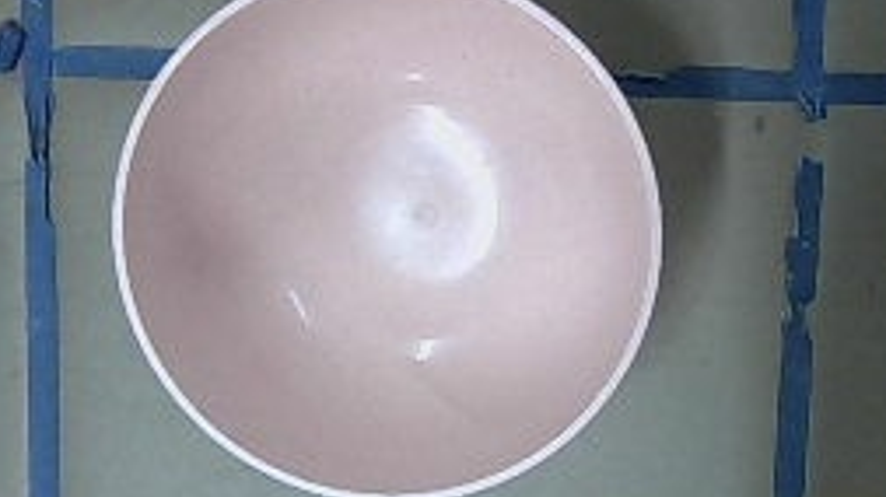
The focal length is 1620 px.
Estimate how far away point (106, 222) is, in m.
0.51
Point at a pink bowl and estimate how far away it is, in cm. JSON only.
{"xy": [386, 225], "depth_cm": 50.0}
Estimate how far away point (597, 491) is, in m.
0.52
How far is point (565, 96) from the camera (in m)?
0.46
